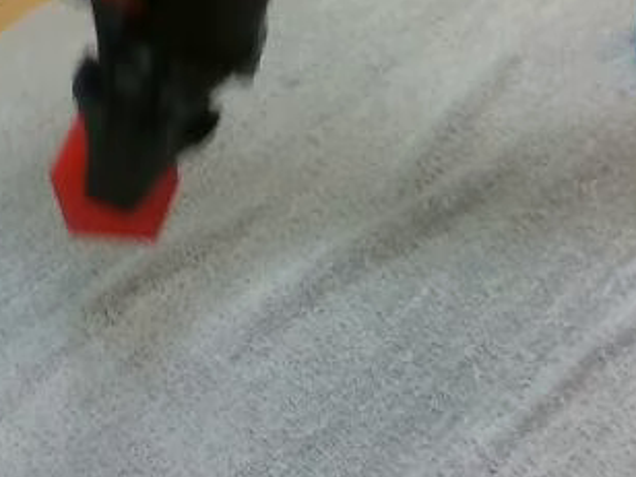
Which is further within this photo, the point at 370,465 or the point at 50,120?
the point at 50,120

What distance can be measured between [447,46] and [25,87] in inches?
9.73

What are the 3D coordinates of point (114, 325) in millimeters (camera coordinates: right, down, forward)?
(-96, 41, 595)

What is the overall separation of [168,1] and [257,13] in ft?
0.11

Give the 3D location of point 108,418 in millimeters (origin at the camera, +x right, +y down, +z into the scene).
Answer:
(-93, 79, 556)

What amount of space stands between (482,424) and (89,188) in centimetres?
18.9

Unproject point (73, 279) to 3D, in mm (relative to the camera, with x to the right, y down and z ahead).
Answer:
(-121, 20, 622)

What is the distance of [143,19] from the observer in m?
0.44

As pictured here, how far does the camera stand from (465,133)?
25.94 inches

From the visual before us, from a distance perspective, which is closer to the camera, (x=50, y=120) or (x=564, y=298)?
(x=564, y=298)

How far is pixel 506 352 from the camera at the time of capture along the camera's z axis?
21.70 inches

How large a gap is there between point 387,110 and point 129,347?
0.20 m

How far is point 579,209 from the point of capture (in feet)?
2.00

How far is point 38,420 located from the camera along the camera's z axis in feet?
1.84

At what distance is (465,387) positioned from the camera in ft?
1.77

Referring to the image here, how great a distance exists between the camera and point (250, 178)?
658mm

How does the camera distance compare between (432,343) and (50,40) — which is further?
(50,40)

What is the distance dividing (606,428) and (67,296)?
0.867 ft

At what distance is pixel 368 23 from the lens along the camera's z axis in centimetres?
74.1

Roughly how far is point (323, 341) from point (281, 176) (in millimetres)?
118

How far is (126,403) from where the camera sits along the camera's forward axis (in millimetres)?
560
